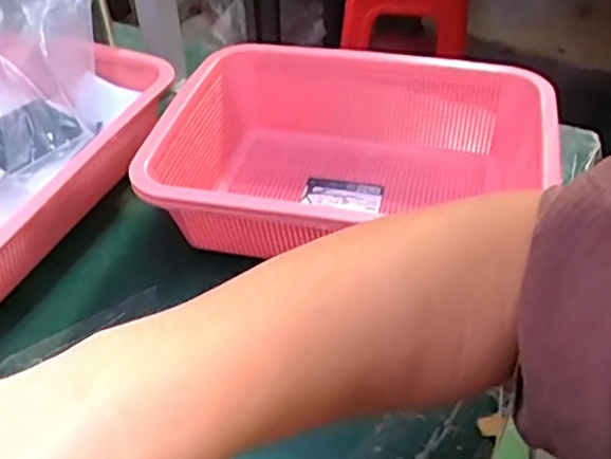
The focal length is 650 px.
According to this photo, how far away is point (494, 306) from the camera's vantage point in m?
0.250

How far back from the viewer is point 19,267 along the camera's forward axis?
48.7cm

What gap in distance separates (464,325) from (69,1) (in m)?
0.452

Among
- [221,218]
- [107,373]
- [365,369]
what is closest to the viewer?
[107,373]

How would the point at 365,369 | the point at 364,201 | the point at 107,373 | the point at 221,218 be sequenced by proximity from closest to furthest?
the point at 107,373
the point at 365,369
the point at 221,218
the point at 364,201

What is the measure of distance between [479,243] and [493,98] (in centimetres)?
35.0

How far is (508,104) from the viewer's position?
55.5cm

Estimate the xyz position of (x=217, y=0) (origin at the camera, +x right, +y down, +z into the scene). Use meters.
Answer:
(-0.265, -0.687, 1.960)

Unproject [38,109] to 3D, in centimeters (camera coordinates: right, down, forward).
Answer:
(-22.3, -10.0, 54.7)

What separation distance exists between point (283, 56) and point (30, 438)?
45.7cm

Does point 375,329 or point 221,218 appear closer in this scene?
point 375,329

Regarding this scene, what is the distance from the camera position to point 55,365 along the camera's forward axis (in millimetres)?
203

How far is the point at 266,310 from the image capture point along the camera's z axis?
0.728ft

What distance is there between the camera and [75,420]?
0.189 meters

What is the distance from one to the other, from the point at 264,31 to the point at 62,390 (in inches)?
65.02

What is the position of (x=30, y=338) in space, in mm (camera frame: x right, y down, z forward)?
(-199, 79, 472)

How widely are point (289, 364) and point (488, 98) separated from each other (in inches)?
16.75

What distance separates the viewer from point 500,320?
251 mm

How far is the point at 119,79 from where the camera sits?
61.6cm

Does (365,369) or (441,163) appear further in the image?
(441,163)

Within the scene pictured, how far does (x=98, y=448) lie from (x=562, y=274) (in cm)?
17.0

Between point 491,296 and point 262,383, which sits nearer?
point 262,383

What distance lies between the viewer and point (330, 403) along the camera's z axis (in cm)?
22.7
